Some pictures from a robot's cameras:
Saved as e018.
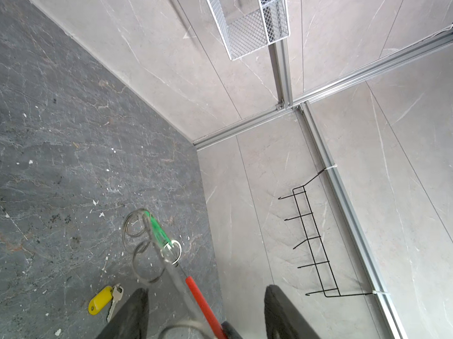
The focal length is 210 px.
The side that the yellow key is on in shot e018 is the left.
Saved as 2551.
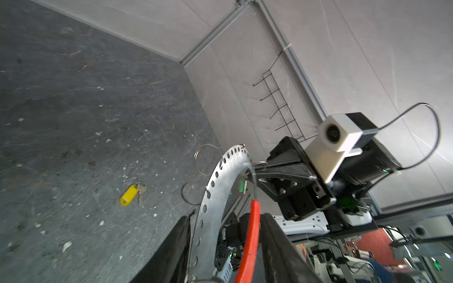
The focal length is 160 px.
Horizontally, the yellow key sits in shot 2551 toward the left.
